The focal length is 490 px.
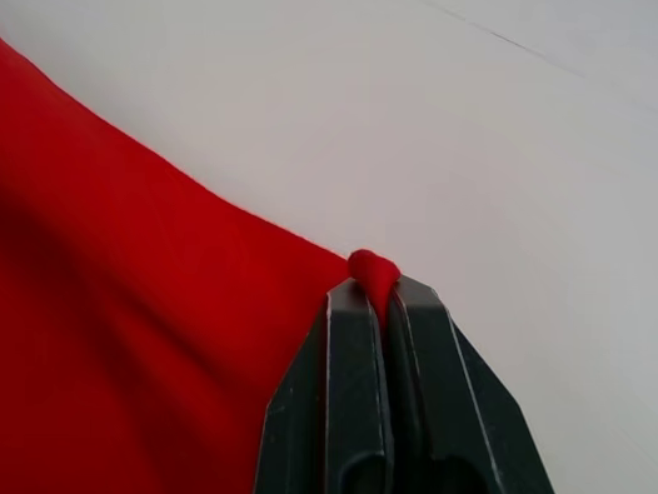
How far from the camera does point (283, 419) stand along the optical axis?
62mm

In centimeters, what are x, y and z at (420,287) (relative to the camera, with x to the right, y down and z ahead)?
(1.6, 0.7, 8.2)

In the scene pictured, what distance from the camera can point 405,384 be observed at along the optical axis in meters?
0.065

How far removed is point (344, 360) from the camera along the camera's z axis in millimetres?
66

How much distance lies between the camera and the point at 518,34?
254 millimetres

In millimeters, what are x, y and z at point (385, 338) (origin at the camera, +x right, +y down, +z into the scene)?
(9, 14, 75)

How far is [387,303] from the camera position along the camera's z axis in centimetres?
8.1

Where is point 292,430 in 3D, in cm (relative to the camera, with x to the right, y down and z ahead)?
(-0.5, 2.3, 6.1)

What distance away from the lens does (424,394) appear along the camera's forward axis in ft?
0.201

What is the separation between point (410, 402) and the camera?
0.205 ft

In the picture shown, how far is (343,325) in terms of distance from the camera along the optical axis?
72 millimetres

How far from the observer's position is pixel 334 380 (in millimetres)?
63
